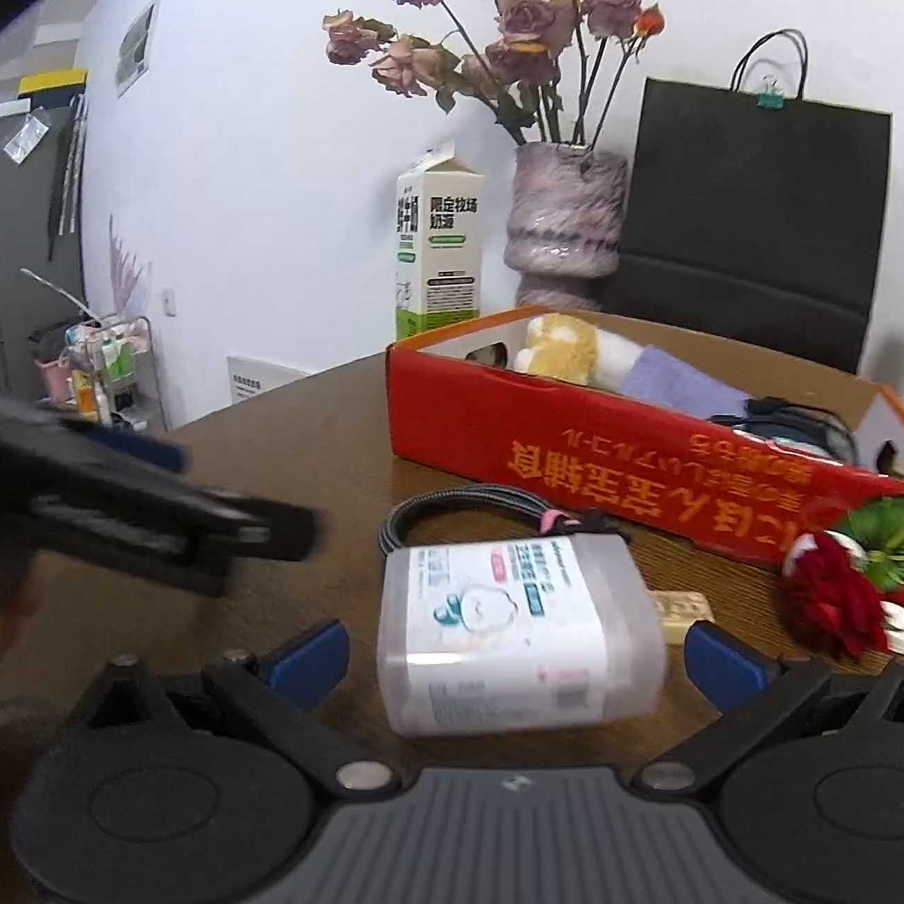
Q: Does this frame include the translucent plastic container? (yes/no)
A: yes
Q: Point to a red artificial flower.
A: (832, 601)
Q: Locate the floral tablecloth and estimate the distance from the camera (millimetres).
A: floral tablecloth not visible
